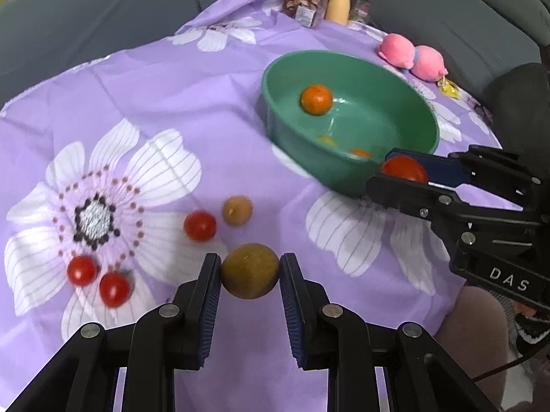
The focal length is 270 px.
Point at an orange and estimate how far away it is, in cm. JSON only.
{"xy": [317, 97], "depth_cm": 32.0}
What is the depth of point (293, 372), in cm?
15.7
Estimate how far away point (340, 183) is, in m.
0.234
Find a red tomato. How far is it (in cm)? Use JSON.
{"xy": [199, 224], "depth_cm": 21.9}
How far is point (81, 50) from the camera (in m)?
0.410
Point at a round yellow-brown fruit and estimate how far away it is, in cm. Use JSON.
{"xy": [249, 269], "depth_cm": 10.6}
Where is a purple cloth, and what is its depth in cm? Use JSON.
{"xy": [102, 155], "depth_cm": 24.8}
